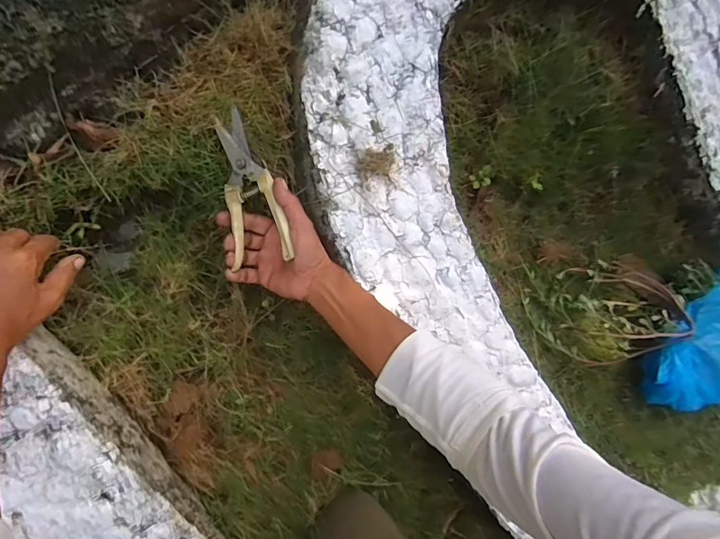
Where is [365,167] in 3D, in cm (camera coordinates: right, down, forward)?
(0.6, -11.2, 47.9)

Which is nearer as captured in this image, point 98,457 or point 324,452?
point 98,457

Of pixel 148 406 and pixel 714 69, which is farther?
pixel 714 69

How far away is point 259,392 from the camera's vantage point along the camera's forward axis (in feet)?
1.85

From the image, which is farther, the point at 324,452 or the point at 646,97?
the point at 646,97

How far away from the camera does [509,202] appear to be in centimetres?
81.6

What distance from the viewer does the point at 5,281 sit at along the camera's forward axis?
0.35 m

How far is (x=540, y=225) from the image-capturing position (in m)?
0.84

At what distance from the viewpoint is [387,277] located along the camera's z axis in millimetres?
508

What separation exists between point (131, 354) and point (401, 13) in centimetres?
49.1

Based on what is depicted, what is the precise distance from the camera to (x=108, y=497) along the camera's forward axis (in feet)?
1.36

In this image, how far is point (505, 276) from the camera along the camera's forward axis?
79.6cm

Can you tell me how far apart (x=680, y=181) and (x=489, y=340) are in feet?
1.69

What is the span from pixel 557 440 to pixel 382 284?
243mm

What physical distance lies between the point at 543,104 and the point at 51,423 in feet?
2.60

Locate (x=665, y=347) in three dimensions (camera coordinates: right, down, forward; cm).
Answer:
(52.8, 13.6, 76.4)

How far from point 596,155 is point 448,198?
0.43m

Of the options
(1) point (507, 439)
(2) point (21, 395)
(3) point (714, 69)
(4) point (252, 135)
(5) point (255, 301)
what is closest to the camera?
(1) point (507, 439)

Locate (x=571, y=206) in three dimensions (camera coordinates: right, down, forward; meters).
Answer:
(0.402, -0.121, 0.837)

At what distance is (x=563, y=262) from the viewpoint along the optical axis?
832mm

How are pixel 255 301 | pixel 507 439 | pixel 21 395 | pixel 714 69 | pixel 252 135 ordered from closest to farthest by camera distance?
pixel 507 439 → pixel 21 395 → pixel 252 135 → pixel 255 301 → pixel 714 69

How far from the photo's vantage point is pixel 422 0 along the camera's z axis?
1.637ft

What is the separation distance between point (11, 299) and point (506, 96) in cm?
71.1
